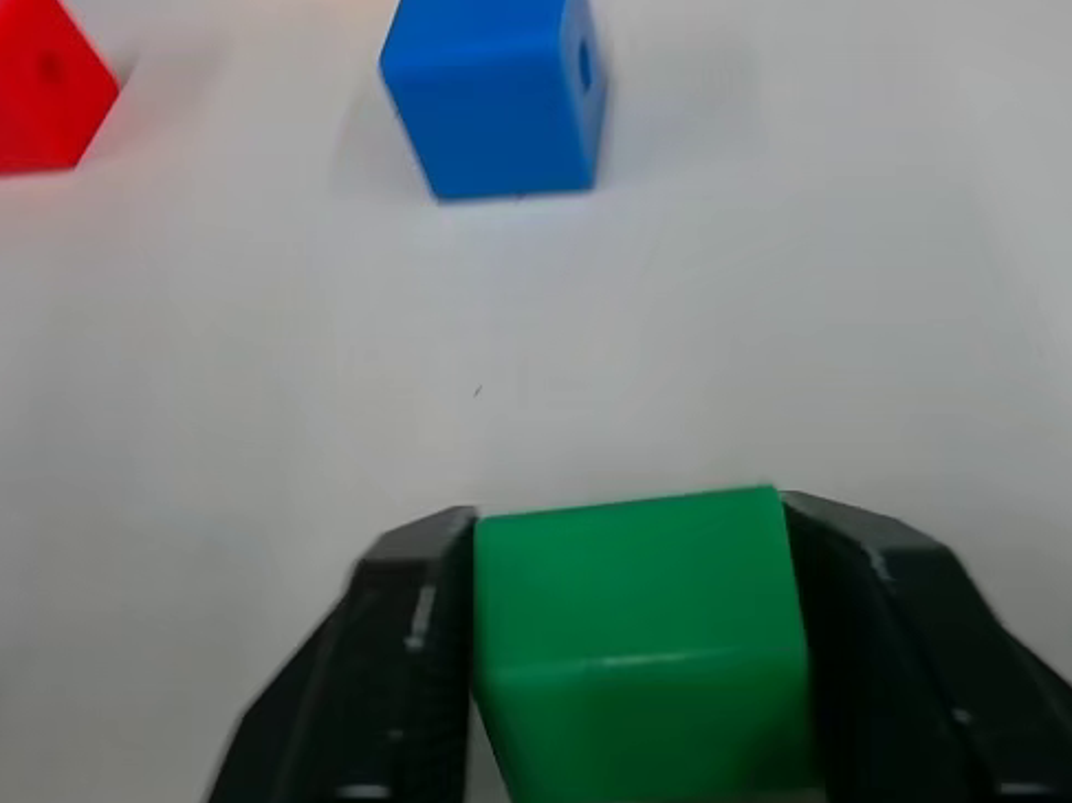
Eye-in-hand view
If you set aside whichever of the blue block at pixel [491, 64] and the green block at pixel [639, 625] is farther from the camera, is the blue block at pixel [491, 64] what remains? No
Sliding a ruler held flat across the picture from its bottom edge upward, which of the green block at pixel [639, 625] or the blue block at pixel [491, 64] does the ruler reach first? The green block
